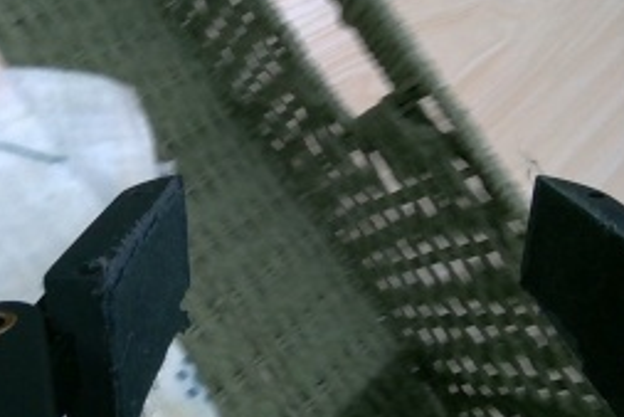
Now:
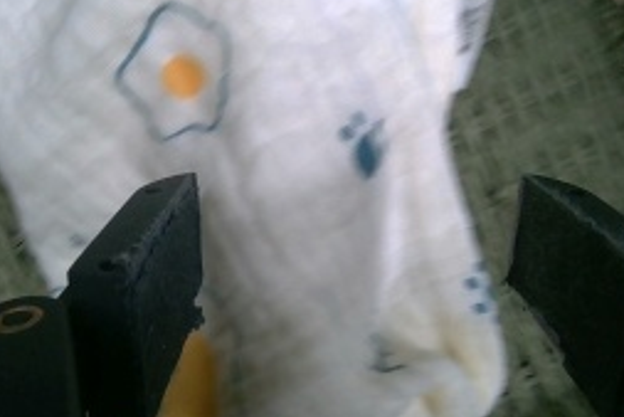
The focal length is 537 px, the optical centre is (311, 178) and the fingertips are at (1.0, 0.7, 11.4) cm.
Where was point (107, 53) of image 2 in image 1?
out of view
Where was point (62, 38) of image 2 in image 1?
out of view
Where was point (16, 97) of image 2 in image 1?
out of view
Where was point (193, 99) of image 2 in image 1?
out of view
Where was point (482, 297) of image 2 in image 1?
[191, 384]
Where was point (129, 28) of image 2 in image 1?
out of view
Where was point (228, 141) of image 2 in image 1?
out of view
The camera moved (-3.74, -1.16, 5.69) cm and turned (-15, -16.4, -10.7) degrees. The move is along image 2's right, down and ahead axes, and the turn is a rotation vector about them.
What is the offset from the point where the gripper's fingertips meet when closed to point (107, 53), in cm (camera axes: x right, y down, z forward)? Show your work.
Same point in image 1: out of view, so can't triangulate
Depth by eye ~ 12.7 cm
Right of the camera = (x - centre x) * depth / focal length = (107 - 311) * 12.7 / 537 = -4.8 cm
Down from the camera = (y - centre y) * depth / focal length = (53 - 178) * 12.7 / 537 = -3.0 cm
From the fingertips = (right, down, depth) - fingertips = (-4.8, -3.0, 12.7) - (1.0, 0.7, 11.4) = (-5.8, -3.7, 1.3) cm
Between the fingers? no
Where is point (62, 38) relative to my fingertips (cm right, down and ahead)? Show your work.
Same point in image 1: out of view, so can't triangulate
Depth by eye ~ 12.8 cm
Right of the camera = (x - centre x) * depth / focal length = (62 - 311) * 12.8 / 537 = -5.9 cm
Down from the camera = (y - centre y) * depth / focal length = (38 - 178) * 12.8 / 537 = -3.3 cm
From the fingertips = (right, down, depth) - fingertips = (-5.9, -3.3, 12.8) - (1.0, 0.7, 11.4) = (-6.9, -4.0, 1.4) cm
Between the fingers? no
